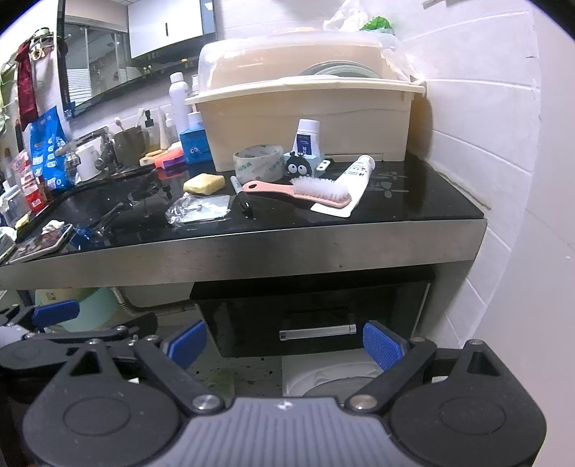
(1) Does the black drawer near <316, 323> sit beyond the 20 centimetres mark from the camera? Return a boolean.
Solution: true
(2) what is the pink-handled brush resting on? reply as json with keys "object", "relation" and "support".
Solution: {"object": "pink-handled brush", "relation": "on", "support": "black countertop"}
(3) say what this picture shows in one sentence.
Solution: a black gripper with blue parts is in front of a cluttered dark counter holding a big plastic bin, a brush, a sponge and various bottles, with white tiled walls behind it.
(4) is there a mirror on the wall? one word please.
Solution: yes
